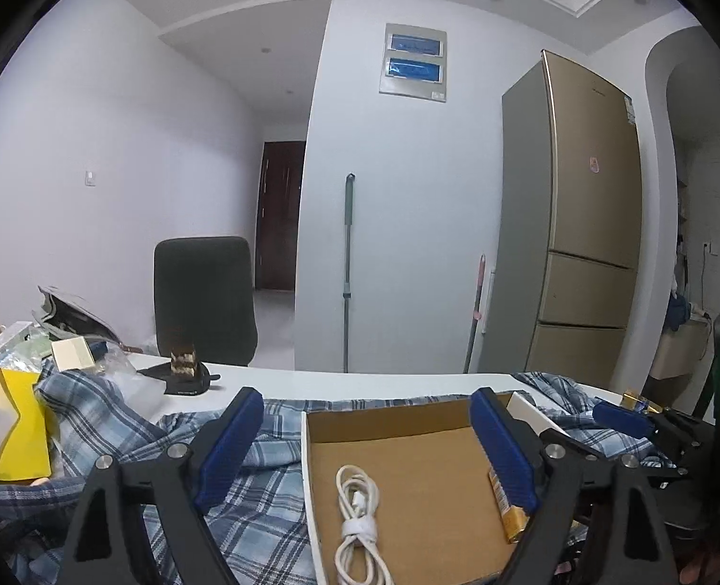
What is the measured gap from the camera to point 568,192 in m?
0.771

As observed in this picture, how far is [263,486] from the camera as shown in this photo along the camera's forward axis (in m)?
0.197

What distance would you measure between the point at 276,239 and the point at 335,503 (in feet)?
13.214

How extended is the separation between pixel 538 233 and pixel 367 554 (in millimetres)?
1089

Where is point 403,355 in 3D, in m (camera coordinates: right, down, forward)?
(0.218, 0.318, 1.434)

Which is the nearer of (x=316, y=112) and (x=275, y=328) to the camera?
(x=316, y=112)

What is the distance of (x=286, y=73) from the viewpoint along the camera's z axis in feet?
7.109

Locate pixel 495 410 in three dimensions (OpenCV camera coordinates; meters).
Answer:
(0.049, 0.042, 0.092)

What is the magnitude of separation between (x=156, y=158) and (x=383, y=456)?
2368mm

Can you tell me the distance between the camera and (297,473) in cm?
21.9

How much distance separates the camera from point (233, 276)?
0.936 meters

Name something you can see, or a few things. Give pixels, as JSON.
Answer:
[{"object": "bundled white cable", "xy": [361, 527]}]

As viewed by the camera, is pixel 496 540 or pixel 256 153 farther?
pixel 256 153

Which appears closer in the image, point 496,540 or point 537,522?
point 537,522

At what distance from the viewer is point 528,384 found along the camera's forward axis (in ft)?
1.348

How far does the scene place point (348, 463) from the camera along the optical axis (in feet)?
0.756

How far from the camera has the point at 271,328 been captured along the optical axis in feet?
9.245

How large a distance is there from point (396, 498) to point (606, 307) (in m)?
1.141
